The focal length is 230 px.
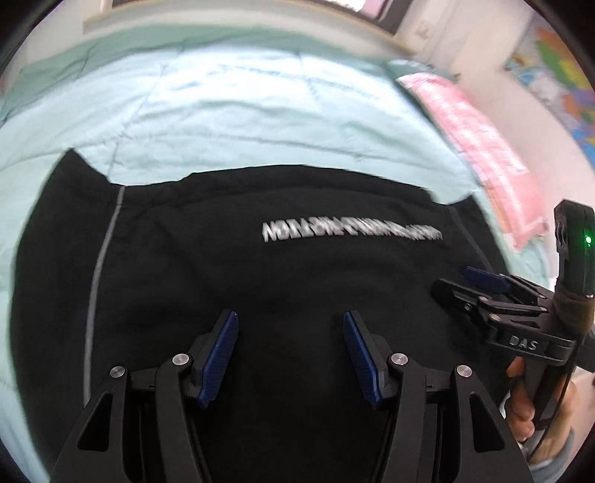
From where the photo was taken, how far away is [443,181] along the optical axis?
386 mm

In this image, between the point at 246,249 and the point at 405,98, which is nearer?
the point at 246,249

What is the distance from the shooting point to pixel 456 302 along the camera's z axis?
133 mm

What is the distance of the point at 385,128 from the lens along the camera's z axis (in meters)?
0.418

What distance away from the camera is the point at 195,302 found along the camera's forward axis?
0.403 ft

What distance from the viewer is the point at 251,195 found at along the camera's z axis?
16.2 centimetres

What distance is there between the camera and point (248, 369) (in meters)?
0.107

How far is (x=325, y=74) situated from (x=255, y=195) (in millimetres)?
562

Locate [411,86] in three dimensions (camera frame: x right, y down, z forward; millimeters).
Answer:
(395, -561, 546)

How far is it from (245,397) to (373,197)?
182mm

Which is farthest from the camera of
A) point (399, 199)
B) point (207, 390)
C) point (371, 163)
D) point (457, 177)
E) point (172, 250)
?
point (457, 177)

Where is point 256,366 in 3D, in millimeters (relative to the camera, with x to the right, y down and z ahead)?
(-19, 59, 109)

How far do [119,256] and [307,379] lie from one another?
14.0cm

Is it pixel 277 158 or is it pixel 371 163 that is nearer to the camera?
pixel 277 158

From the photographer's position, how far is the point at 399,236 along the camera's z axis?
0.174 meters

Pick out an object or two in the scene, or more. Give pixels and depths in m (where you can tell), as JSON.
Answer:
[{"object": "colourful map", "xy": [558, 74]}, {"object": "pale mint quilt", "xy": [231, 108], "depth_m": 0.306}]

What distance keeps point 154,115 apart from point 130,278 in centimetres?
28.6

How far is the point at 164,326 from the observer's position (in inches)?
4.40
